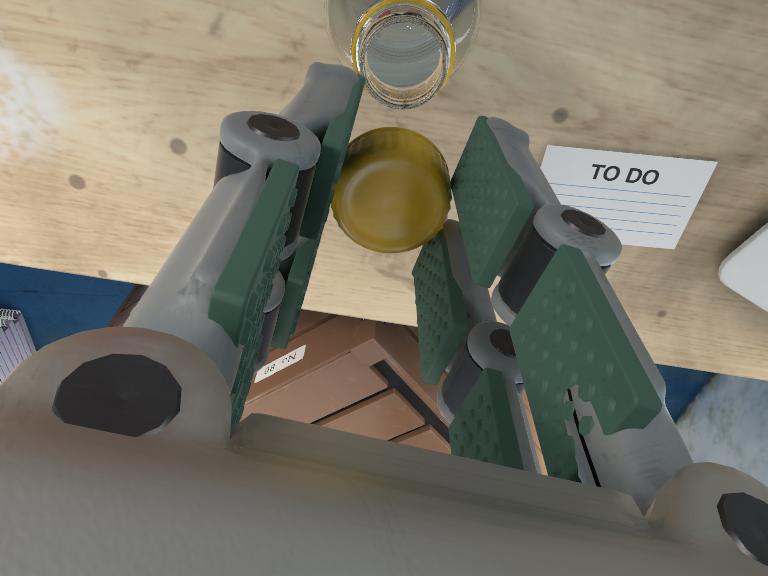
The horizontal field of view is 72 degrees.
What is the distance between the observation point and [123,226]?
0.433 metres

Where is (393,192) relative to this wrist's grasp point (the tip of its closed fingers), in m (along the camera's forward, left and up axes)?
(0.003, -0.001, 0.006)

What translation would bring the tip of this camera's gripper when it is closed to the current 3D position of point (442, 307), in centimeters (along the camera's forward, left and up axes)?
(-0.9, -1.2, -2.2)

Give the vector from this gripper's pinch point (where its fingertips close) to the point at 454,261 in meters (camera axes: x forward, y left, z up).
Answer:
(0.002, -0.016, -0.011)

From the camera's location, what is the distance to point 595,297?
2.95 inches

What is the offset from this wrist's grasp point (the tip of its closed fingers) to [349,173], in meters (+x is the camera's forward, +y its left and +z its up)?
(0.000, 0.010, 0.011)

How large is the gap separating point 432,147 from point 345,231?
0.101 feet

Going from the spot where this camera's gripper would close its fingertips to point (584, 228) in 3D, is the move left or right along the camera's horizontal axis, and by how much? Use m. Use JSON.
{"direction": "right", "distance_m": 0.033}

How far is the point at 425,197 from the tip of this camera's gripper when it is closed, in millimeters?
11

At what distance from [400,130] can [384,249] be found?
3.1 cm

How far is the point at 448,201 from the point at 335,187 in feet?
0.093

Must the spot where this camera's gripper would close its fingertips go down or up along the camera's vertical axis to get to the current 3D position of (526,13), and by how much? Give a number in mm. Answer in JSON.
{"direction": "up", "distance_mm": 156}

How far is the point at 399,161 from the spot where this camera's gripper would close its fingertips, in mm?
13

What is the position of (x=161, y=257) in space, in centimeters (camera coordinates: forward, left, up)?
(45.0, 19.0, 2.6)

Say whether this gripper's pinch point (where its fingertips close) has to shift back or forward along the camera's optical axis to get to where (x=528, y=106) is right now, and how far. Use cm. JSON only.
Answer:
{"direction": "forward", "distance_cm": 23.9}

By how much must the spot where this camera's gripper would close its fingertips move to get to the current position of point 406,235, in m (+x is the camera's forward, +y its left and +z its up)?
(0.010, -0.004, -0.003)

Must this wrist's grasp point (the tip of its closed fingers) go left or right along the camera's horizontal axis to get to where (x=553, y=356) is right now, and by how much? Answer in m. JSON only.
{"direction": "right", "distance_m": 0.024}

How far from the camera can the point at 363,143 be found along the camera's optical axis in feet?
0.424

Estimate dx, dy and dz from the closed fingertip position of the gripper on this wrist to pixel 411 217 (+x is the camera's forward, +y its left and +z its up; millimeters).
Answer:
(7, -5, 1)

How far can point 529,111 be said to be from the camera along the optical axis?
1.210 ft
